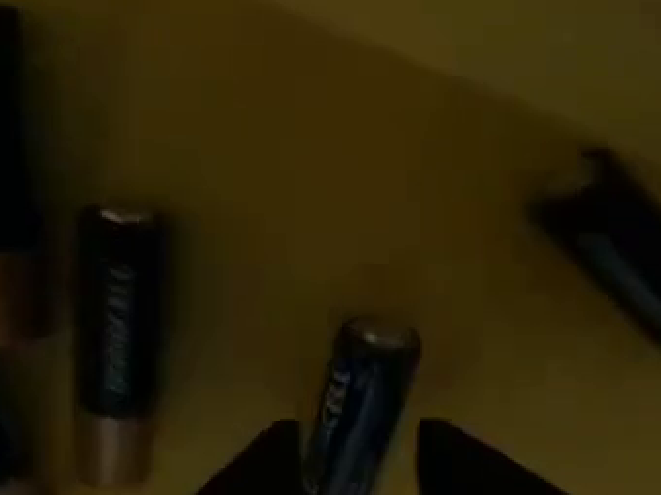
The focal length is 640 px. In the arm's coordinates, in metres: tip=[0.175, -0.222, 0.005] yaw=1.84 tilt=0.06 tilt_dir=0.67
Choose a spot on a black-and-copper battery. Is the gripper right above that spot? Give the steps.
Black-and-copper battery: pixel (351, 437)
Where the gripper would land: (358, 450)
Offset right in the picture ≈ -0.001 m
Offset up in the picture ≈ 0.003 m
Picture right, in the arm's axes = (cos(yaw), sin(yaw)) = (cos(1.84), sin(1.84)) = (-0.266, 0.964)
Picture up, in the arm's axes = (-sin(yaw), cos(yaw)) = (-0.964, -0.266)
Move = offset right × picture right + offset up × picture up = -0.001 × (-0.266, 0.964) + 0.003 × (-0.964, -0.266) = (-0.003, -0.002) m
New position = tip + move = (0.175, -0.222) + (-0.003, -0.002) = (0.172, -0.224) m
Length of the move = √((-0.003)² + (-0.002)²) = 0.004 m
Lined up (within 0.02 m)? 0.004 < 0.02, so yes
